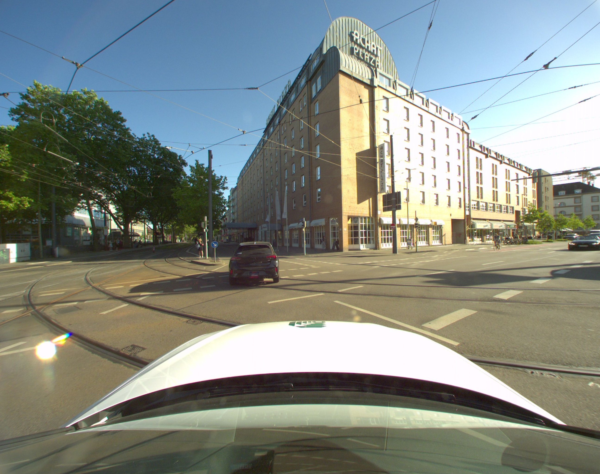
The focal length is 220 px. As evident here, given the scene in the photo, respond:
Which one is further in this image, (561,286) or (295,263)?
(295,263)

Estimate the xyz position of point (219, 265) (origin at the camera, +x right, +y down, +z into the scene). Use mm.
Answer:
(-5192, 1771, 13686)

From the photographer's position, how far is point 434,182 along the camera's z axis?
112 ft

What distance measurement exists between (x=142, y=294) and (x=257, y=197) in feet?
170

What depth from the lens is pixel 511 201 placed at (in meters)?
51.9

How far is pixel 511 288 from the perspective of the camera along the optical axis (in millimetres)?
6120

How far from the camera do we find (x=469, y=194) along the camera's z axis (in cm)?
4032

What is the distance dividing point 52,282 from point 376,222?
26083 millimetres

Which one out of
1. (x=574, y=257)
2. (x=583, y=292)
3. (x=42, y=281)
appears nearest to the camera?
(x=583, y=292)

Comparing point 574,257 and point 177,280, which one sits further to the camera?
point 574,257

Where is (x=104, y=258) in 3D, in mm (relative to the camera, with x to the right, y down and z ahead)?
(-20579, 2335, 23187)

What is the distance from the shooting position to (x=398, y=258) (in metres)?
16.9

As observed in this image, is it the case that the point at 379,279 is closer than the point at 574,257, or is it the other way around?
the point at 379,279

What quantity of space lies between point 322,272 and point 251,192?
58.3 meters

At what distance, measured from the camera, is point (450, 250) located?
24.8m

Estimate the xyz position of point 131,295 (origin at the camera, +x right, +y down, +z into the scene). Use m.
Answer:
(-5.19, 1.79, 6.74)

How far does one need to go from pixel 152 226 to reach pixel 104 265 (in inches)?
2027

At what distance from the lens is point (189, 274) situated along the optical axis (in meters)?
10.7

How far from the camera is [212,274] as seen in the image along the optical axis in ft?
34.7

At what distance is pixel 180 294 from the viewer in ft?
22.2

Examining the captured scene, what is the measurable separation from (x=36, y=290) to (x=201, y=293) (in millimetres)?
6688

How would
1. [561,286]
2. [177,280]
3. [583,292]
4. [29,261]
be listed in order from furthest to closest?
[29,261], [177,280], [561,286], [583,292]

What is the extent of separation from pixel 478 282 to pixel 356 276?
150 inches
